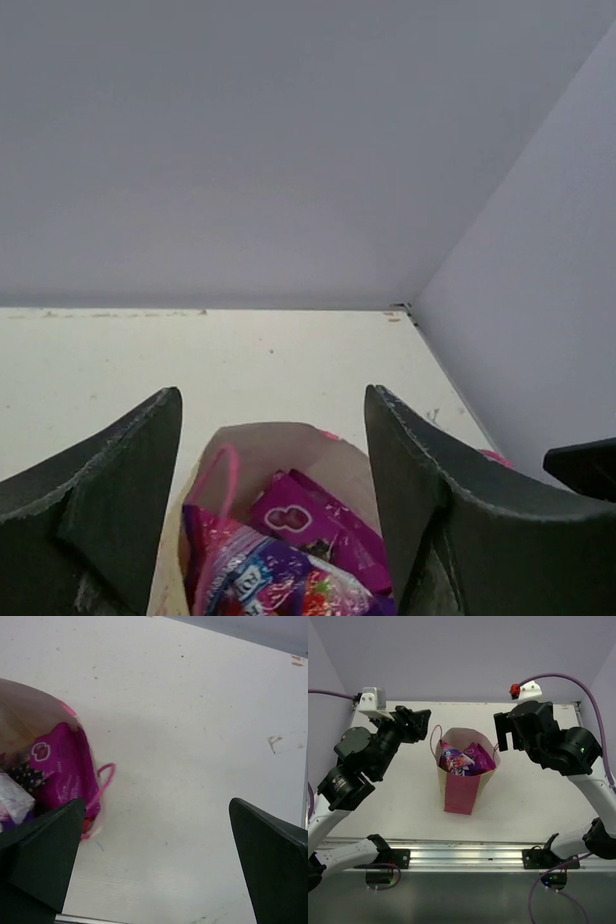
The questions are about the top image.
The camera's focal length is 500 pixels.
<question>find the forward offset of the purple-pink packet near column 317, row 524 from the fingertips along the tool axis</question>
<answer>2.3 inches</answer>
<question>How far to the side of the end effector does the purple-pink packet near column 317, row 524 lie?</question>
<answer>0.8 inches right</answer>
